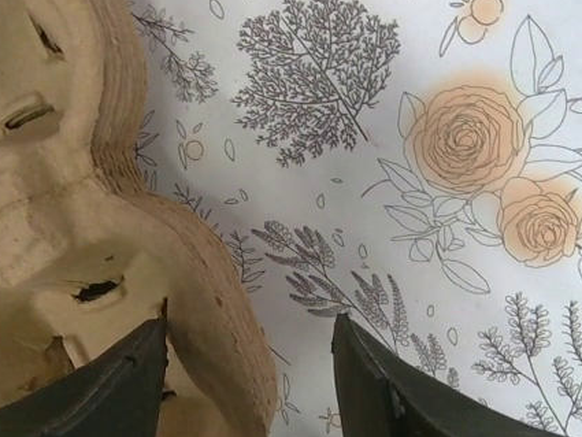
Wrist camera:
> i need the depth for point [488, 317]
[1] 0.430 m [2] 0.205 m [3] 0.097 m [4] 0.903 m
2
> What distance separates point [545, 174] from the camera?
[1] 0.114 m [2] 0.038 m [3] 0.197 m [4] 0.066 m
3
> How far back from the lens is point [434, 355]?
[1] 0.209 m [2] 0.327 m
1
> how far apart point [475, 132] and point [434, 355]
[1] 0.134 m [2] 0.085 m
2
> At what distance from the camera does point [347, 214] appear?
[1] 0.206 m [2] 0.102 m [3] 0.145 m [4] 0.292 m
1
> What's the spatial distance between point [277, 54] and point [545, 174]?
[1] 0.054 m [2] 0.105 m [3] 0.401 m [4] 0.205 m
2
> Estimate, in the real 3D scene, the distance from point [488, 317] to point [347, 214].
[1] 0.066 m [2] 0.038 m
1
